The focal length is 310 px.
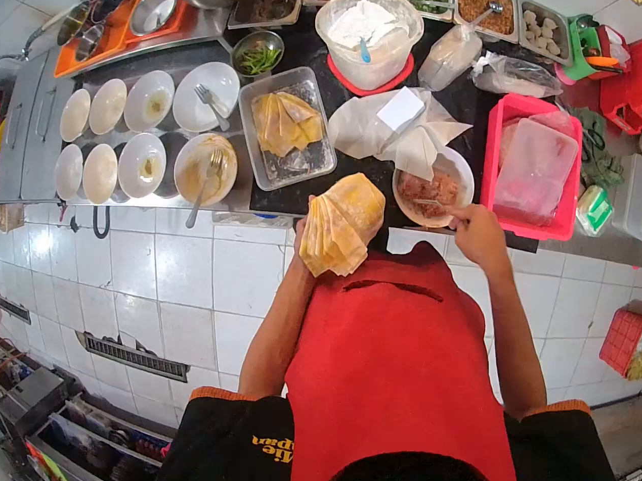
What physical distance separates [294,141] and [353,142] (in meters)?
0.123

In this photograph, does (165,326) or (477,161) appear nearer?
(477,161)

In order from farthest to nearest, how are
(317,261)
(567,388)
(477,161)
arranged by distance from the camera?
(567,388) → (477,161) → (317,261)

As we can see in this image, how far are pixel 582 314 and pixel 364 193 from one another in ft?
6.414

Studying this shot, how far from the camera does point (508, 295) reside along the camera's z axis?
39.3cm

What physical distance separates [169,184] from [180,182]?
72 millimetres

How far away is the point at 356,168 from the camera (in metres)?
0.649

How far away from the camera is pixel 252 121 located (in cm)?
65.6

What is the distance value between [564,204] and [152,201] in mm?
975

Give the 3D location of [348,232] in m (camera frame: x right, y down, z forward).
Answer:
(0.044, -0.012, 0.507)

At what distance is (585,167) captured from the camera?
0.587 m

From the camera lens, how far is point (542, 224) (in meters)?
0.622

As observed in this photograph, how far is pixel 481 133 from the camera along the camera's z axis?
0.627m

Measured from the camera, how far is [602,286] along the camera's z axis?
57.08 inches

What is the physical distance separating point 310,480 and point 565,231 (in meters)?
0.684

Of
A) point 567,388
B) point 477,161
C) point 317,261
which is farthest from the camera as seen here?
point 567,388

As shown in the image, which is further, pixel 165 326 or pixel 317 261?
pixel 165 326

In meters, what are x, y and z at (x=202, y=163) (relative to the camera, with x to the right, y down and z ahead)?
(-0.275, -0.178, 0.665)

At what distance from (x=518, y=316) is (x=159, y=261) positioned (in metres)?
1.831

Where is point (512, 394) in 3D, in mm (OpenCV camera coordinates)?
(288, 235, 367)

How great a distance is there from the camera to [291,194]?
66.8 centimetres

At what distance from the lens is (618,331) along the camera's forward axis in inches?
52.90
